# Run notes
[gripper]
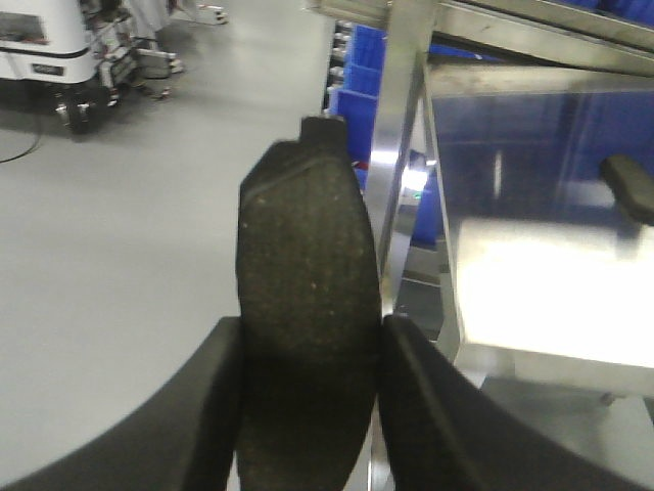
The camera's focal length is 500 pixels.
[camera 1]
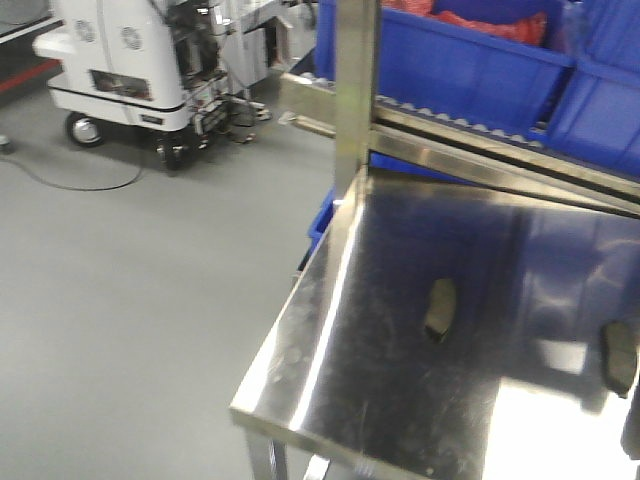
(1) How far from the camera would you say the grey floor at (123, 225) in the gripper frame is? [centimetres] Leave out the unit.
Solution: 160.0
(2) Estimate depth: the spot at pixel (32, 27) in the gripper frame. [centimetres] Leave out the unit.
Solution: 173.2
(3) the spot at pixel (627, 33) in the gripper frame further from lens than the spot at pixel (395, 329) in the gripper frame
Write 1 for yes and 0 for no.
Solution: 1
